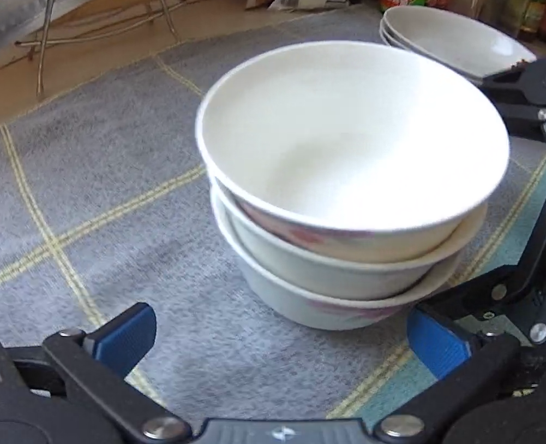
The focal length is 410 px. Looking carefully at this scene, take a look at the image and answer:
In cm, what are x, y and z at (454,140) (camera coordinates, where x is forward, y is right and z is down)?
(15.3, 7.4, -3.3)

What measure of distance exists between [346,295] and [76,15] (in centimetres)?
32.3

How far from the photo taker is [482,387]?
0.225 ft

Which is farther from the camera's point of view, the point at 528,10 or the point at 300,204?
the point at 528,10

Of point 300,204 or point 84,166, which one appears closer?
point 300,204

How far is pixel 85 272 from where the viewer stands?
19.0cm

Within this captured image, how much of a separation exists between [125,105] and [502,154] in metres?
0.262

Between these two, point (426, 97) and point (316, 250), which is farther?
point (426, 97)

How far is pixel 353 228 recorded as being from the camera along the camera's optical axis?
105 millimetres

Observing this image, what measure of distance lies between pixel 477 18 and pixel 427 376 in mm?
541

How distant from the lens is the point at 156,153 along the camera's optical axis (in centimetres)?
25.3

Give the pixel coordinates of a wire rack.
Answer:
(96,3)

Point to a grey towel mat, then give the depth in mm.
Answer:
(31, 194), 220 mm

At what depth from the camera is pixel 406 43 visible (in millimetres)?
313

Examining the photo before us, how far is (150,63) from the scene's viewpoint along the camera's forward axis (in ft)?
1.109

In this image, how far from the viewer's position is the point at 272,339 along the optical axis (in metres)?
0.175

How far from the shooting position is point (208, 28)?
40.2 cm

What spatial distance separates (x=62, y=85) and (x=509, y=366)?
1.187ft

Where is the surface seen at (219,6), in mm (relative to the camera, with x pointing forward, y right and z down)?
(457, -69, -268)
